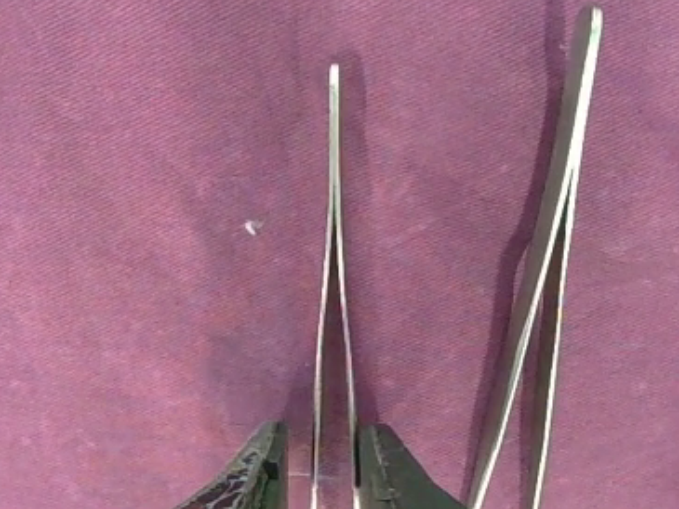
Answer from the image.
point (242,396) z distance from camera (cm)	15
point (337,441) z-depth (cm)	15
point (138,482) camera distance (cm)	15
spatial distance point (185,257) to point (337,441) (cm)	5
measured depth of point (287,34) (cm)	13
Distance (point (512,25), point (242,396)) (cm)	9
